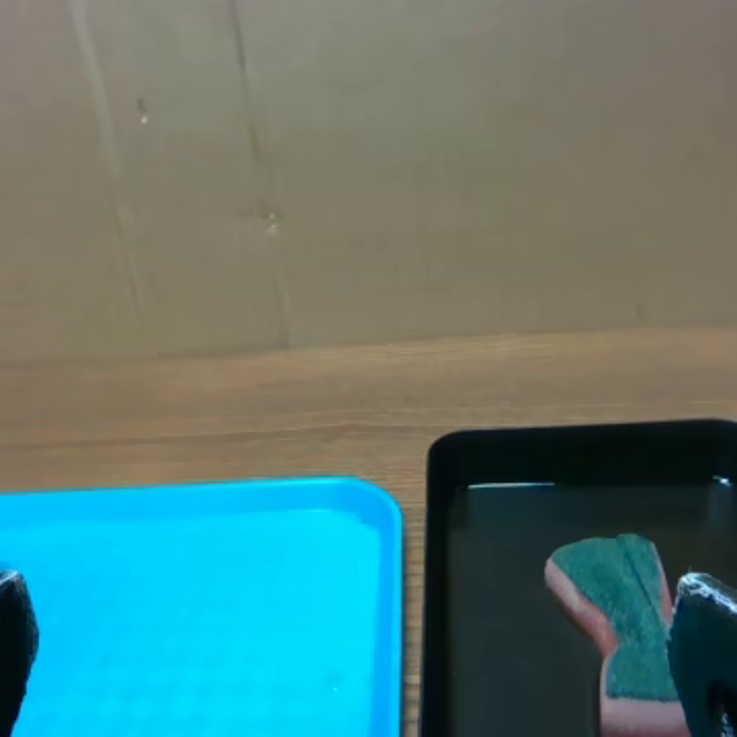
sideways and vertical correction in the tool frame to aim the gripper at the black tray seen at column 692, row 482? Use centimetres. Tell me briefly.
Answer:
Go 19.9 cm to the right and 15.0 cm down.
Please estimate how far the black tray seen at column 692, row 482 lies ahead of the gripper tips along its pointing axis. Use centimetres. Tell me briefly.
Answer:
Roughly 25.1 cm ahead of the tips.
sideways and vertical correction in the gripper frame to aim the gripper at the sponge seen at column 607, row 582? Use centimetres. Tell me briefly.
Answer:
You'd move 11.4 cm to the right and 13.9 cm down.
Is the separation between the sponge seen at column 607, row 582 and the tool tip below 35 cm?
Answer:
yep
